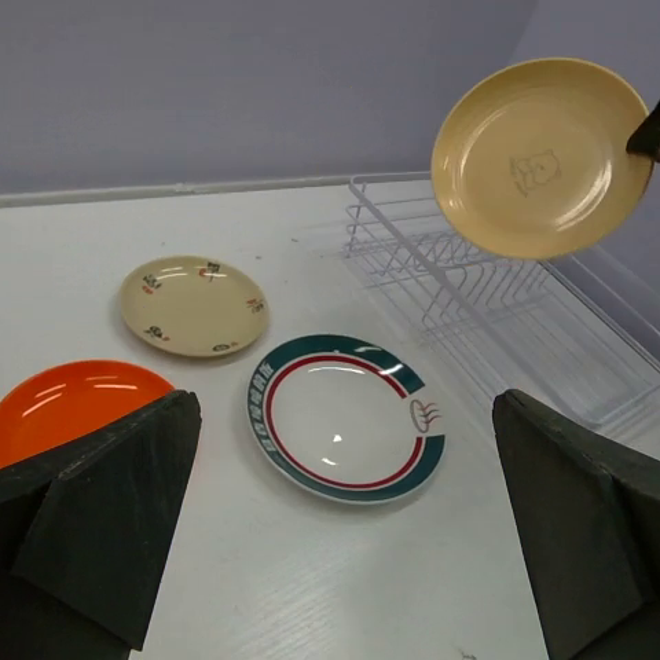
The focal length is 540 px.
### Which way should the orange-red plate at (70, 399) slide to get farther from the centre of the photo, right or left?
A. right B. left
B.

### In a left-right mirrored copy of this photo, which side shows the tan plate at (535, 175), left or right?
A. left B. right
A.

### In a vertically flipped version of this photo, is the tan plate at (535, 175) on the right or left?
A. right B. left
A.

